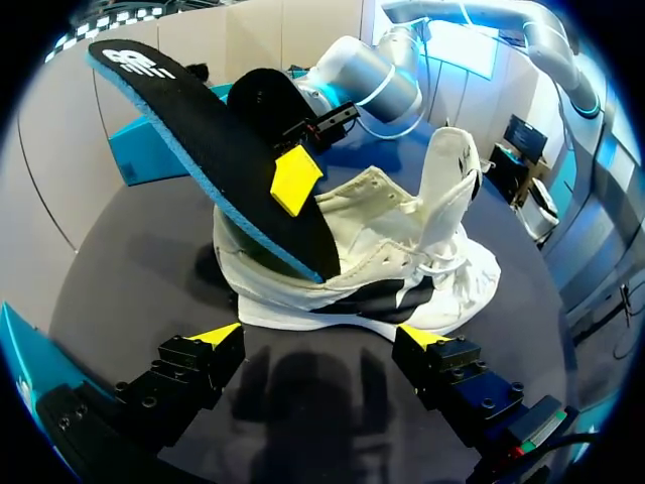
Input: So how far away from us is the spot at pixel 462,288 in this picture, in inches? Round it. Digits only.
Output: 6
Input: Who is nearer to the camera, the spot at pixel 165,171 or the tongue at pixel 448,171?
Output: tongue at pixel 448,171
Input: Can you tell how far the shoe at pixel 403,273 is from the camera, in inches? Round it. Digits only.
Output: 5
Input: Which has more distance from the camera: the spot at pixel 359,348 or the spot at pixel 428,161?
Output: spot at pixel 359,348
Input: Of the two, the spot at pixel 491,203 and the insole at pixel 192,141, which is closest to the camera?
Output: insole at pixel 192,141
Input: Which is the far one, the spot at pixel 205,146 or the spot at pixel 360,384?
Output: spot at pixel 360,384
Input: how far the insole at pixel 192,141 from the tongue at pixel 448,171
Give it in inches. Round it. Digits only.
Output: 6
